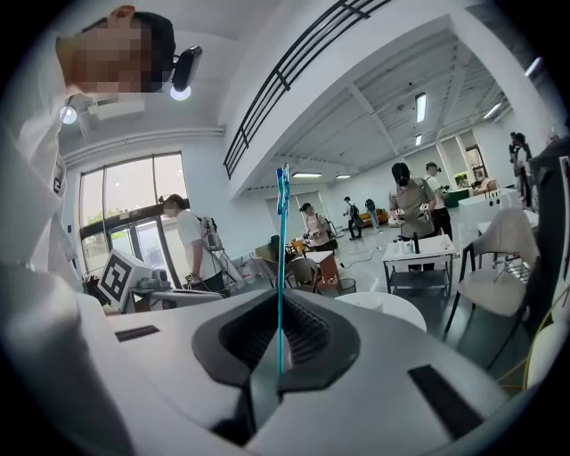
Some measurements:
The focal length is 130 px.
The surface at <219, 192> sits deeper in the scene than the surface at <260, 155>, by 158 centimetres.
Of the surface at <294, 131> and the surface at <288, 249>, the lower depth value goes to the surface at <294, 131>.
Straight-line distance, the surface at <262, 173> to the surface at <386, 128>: 352 centimetres.
